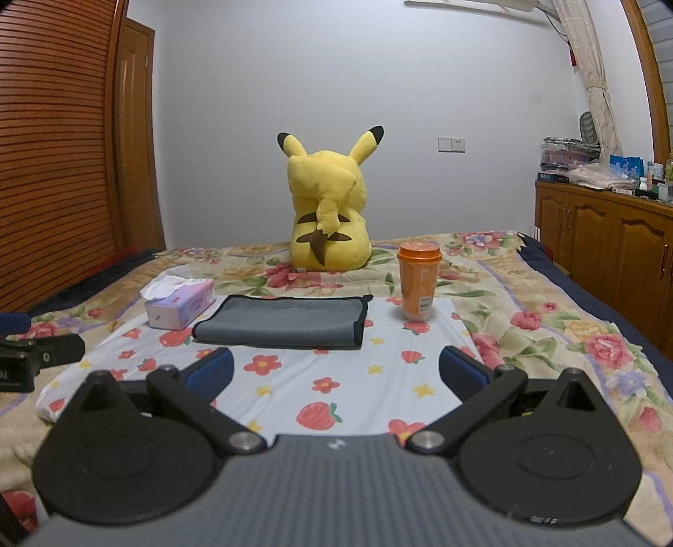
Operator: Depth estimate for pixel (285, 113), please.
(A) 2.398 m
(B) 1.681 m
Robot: B
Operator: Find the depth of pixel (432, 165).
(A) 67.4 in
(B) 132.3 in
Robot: A
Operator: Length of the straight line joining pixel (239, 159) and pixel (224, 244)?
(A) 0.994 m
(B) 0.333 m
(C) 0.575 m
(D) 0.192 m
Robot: C
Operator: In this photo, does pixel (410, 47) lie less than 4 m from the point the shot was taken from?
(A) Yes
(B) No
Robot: A
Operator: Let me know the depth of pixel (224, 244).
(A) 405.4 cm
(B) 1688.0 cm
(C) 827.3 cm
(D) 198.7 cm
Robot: D
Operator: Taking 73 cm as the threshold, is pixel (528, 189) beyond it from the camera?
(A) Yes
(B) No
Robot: A
